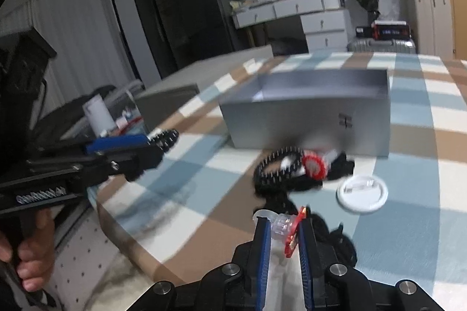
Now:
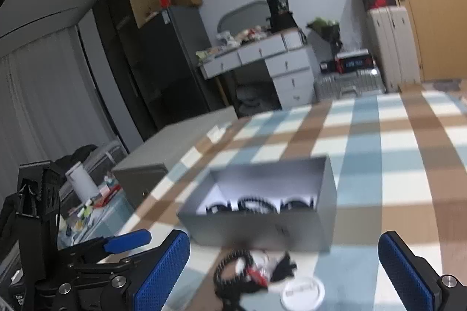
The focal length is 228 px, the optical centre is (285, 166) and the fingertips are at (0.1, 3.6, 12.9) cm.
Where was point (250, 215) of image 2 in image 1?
[308, 101]
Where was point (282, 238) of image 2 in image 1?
[341, 134]
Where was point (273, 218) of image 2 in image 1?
[336, 106]
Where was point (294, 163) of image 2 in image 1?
[352, 73]
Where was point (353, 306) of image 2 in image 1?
[418, 207]
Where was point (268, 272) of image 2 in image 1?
[328, 160]
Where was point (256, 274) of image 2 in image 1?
[316, 159]
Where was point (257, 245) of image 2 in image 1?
[307, 145]
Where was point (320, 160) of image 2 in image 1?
[379, 71]
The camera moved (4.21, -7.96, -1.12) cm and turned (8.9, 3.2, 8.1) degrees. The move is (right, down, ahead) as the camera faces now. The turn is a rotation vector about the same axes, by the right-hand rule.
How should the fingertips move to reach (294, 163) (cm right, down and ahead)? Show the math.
In image 1: (352, 73)
Lens distortion: too large to triangulate
Depth ≈ 28.5 cm
Right of the camera = (x - centre x) × depth / focal length = (294 - 285) × 28.5 / 228 = 1.1 cm
Down from the camera = (y - centre y) × depth / focal length = (163 - 166) × 28.5 / 228 = -0.4 cm
Offset = (right, down, depth) - fingertips = (1.1, -0.4, 28.5) - (0.1, 3.6, 12.9) = (1.0, -4.0, 15.6) cm
Is that point where the fingertips would close? no
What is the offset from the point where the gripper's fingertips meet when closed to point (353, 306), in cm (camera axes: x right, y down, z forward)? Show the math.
In image 1: (418, 207)
Lens distortion: too large to triangulate
Depth ≈ 16.4 cm
Right of the camera ≈ 5.9 cm
Down from the camera ≈ 12.2 cm
Offset = (right, down, depth) - fingertips = (5.9, 12.2, 16.4) - (0.1, 3.6, 12.9) = (5.8, 8.6, 3.5) cm
Is that point where the fingertips would close? no
